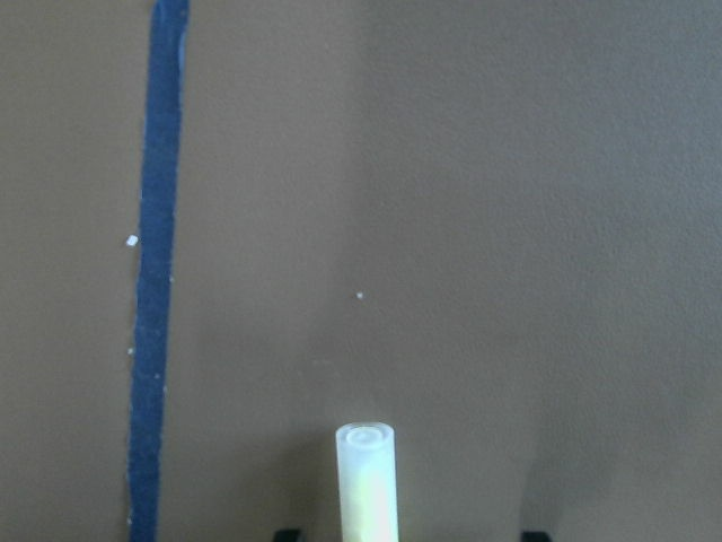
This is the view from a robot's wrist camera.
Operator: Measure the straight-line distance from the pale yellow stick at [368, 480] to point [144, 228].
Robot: 0.093 metres
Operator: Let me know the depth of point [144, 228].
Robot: 0.144 metres
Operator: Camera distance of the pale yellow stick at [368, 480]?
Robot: 0.143 metres
